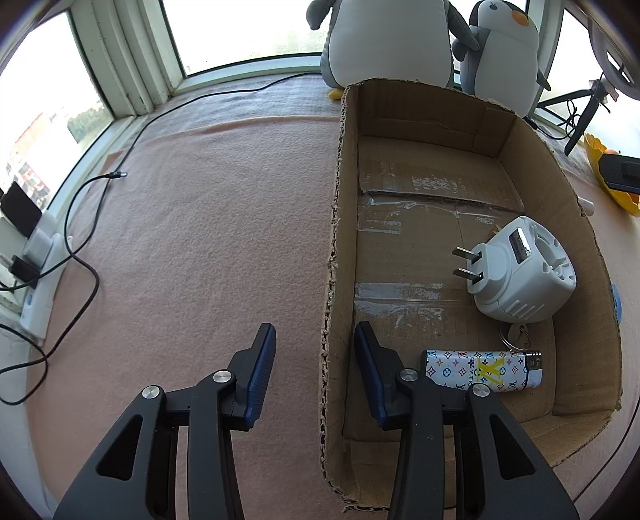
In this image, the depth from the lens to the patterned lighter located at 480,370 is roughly 9.8 cm.
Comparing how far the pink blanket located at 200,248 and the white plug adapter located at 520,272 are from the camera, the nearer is the white plug adapter.
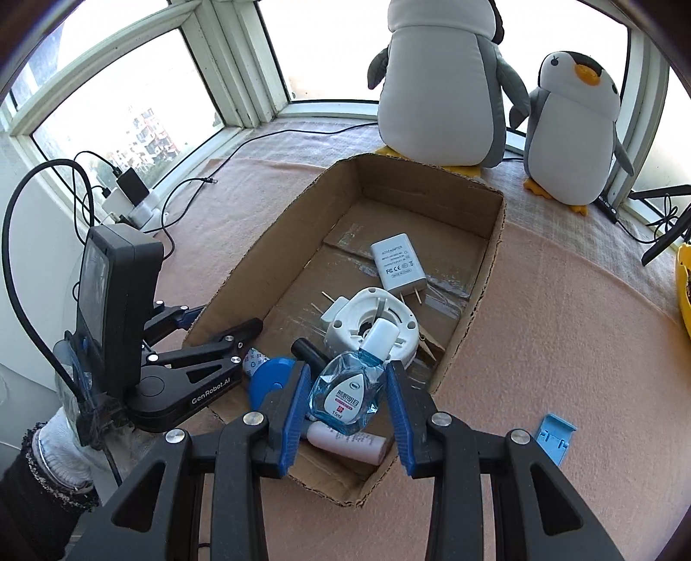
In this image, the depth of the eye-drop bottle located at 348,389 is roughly 11.5 cm.
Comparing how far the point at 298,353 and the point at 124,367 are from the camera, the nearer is the point at 124,367.
